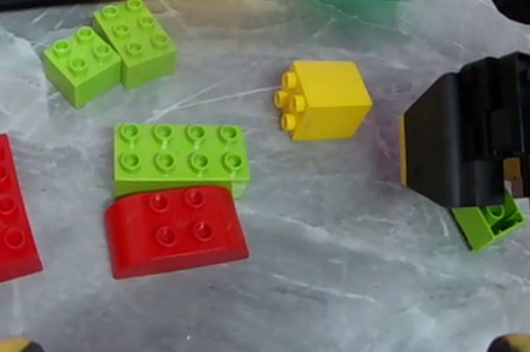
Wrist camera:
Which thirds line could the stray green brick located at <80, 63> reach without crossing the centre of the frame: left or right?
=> Left
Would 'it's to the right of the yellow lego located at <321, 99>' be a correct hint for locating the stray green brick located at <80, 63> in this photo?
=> No
